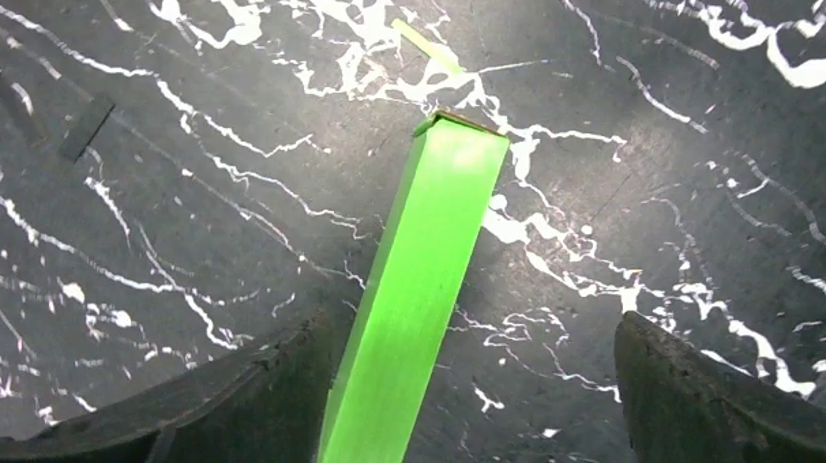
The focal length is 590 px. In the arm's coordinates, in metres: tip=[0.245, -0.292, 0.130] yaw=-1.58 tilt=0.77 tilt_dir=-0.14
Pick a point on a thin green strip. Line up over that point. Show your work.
Thin green strip: at (438, 52)
Where the gripper would land: (460, 290)
Offset right in the image: about -0.002 m
Offset up in the image: about 0.087 m
Image right, in the arm's axes = (cos(yaw), sin(yaw)) = (cos(-1.58), sin(-1.58)) = (-0.009, -1.000)
Image up, in the arm's axes = (-sin(yaw), cos(yaw)) = (1.000, -0.009)
Move = offset right * image right + offset up * image up = -0.002 * (-0.009, -1.000) + 0.087 * (1.000, -0.009) = (0.087, 0.001) m
Goal = tip + move = (0.245, -0.292) + (0.087, 0.001) = (0.332, -0.291) m
Length of the move = sqrt(0.087^2 + 0.001^2) = 0.087 m
Lined up to begin with (within 0.02 m)? 0.087 >= 0.02, so no
